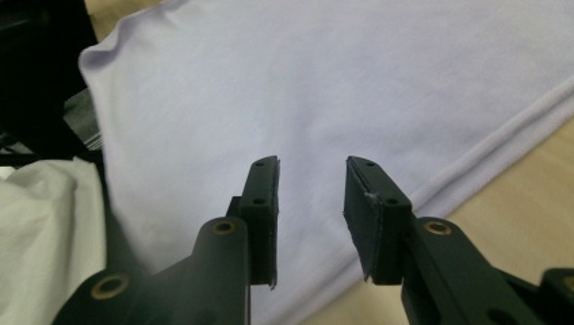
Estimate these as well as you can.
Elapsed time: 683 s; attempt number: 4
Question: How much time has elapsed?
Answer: The elapsed time is 683 s.

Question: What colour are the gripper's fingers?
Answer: Black

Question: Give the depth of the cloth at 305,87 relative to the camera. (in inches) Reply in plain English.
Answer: Relative to the camera, the cloth at 305,87 sits at a depth of 9.3 inches.

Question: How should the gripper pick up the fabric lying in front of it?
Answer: Pinch it gently by an edge

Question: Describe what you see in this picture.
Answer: A pale cloth is spread over a light wooden-looking surface in front of a dark two-fingered gripper, with another whitish cloth at the lower left.

